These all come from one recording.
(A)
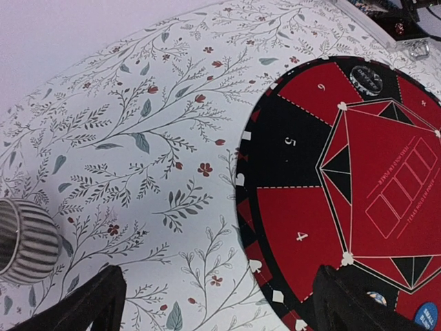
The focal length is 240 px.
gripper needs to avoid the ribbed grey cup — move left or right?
right
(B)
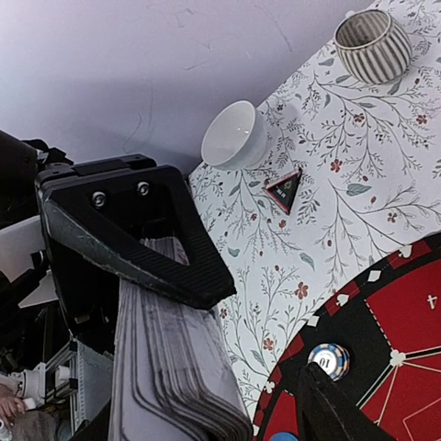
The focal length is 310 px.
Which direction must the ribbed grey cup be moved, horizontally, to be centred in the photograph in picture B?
left
